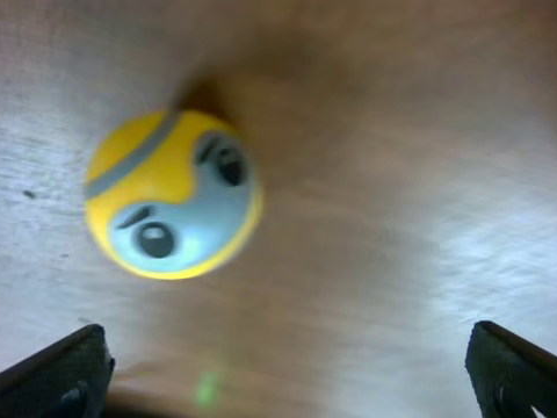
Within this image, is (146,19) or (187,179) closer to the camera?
(187,179)

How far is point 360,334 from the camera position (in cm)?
20.1

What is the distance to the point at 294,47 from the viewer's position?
0.130 meters

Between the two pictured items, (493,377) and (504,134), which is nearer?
(493,377)

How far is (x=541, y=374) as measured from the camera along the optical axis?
0.067 meters

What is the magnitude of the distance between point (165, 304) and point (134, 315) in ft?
0.073

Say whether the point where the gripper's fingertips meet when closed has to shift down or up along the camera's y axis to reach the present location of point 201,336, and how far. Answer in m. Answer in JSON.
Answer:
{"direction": "down", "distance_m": 0.039}

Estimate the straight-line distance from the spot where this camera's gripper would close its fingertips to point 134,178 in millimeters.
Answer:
60

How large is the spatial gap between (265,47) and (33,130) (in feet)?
0.343

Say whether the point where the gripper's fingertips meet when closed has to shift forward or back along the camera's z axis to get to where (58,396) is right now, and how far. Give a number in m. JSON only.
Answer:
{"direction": "back", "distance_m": 0.018}

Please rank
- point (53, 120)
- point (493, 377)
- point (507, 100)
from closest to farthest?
point (493, 377) → point (507, 100) → point (53, 120)

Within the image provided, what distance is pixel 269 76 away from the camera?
5.38 inches

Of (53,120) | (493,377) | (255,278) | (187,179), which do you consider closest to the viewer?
(493,377)

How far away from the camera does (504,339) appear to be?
0.079 metres

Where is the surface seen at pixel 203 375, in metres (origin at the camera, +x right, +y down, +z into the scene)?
(-0.047, 0.104, 0.236)

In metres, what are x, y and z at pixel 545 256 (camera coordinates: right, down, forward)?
(0.119, 0.021, 0.162)

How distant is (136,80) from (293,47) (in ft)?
0.199

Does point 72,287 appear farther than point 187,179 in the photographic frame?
Yes

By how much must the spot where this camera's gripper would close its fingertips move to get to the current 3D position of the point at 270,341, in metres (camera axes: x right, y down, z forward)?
(-0.007, 0.041, 0.118)

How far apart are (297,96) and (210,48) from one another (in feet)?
0.115

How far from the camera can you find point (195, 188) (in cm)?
10.4

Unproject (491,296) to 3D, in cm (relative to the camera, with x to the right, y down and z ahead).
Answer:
(10.3, 4.2, 17.7)

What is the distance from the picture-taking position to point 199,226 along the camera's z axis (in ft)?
0.348

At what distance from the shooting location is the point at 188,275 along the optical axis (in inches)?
4.62

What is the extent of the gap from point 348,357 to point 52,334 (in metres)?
0.178

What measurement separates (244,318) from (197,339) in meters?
0.035

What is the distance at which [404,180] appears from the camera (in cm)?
15.1
